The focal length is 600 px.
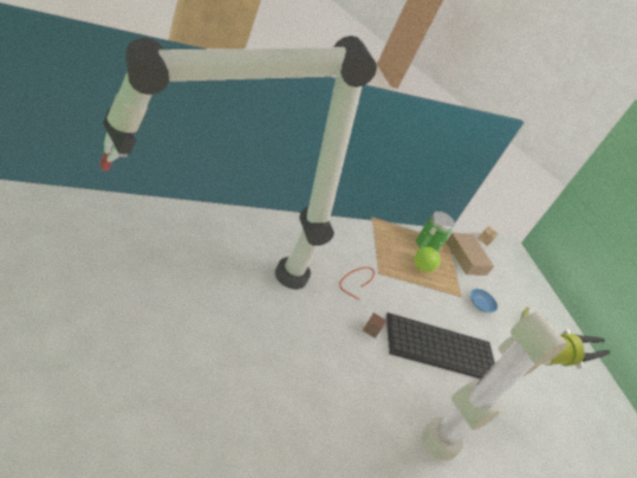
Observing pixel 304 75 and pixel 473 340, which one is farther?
pixel 473 340

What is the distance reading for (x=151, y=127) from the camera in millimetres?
1734

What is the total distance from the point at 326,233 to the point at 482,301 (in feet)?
1.991

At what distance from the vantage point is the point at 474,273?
5.944 ft

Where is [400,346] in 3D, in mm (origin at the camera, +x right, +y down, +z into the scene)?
(197, 258, 1460)

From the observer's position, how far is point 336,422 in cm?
125.1

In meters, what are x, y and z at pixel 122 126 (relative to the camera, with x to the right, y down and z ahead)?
(-0.342, -0.197, 1.054)

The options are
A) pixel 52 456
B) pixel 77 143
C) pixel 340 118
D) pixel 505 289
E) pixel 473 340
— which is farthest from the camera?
pixel 505 289

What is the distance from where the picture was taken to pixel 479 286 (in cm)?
178.9

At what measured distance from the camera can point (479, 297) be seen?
174.2cm

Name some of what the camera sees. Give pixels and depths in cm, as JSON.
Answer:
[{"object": "keyboard", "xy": [439, 347], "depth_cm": 150.8}, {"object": "bowl", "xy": [483, 301], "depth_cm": 173.9}, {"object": "box", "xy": [469, 254], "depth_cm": 181.0}, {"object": "jar", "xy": [435, 231], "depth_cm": 175.7}]

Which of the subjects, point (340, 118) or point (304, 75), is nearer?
point (304, 75)

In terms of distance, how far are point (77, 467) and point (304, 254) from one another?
66.1 cm

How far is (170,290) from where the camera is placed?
4.409 feet

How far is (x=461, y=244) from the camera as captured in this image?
6.025 feet

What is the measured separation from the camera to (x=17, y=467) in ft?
3.163

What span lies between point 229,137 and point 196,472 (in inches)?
41.34

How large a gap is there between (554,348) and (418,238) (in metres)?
0.795
